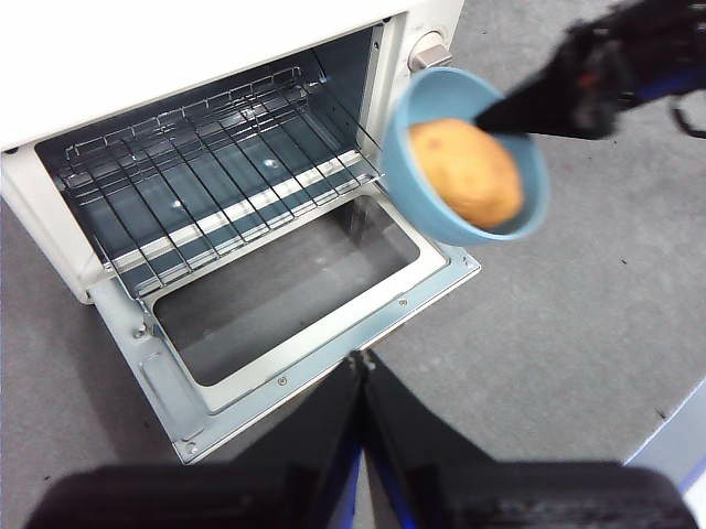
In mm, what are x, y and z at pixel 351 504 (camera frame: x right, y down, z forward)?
(-2, 50, 105)

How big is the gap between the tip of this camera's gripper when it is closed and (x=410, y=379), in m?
0.327

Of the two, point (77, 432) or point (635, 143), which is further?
point (635, 143)

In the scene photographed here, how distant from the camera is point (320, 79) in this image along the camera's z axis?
51.4 cm

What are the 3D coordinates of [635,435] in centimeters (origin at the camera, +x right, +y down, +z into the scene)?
(23.8, 14.8, 43.7)

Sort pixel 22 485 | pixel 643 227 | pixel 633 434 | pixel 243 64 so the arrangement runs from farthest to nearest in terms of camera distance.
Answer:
pixel 643 227
pixel 633 434
pixel 22 485
pixel 243 64

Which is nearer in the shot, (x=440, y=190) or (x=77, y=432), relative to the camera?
(x=440, y=190)

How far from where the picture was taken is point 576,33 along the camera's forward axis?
12.16 inches

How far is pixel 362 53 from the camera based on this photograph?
1.408 ft

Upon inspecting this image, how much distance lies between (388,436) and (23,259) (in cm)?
48.8

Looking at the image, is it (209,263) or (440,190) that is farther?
(209,263)

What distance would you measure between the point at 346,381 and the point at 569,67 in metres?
0.284

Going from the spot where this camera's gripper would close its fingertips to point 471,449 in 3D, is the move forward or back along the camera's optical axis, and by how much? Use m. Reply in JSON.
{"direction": "back", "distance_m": 0.042}

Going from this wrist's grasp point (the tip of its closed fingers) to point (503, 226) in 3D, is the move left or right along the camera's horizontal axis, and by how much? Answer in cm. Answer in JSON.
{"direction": "right", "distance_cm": 10.0}

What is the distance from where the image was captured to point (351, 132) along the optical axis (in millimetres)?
499

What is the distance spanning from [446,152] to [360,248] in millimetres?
185

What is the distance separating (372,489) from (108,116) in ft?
0.890

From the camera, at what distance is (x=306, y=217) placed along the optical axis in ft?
1.494

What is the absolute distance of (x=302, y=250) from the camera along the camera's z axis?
49.9 cm

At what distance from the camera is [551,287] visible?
1.670 feet

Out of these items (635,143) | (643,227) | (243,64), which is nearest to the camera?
(243,64)

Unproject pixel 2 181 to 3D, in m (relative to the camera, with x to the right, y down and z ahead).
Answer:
(-0.197, -0.046, 0.276)

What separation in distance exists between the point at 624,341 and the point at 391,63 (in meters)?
0.340

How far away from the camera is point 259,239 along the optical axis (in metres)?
0.432

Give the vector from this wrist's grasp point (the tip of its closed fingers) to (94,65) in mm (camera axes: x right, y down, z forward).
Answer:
(-142, -135, 143)

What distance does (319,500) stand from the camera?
7.3 centimetres

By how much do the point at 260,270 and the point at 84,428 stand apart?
0.630ft
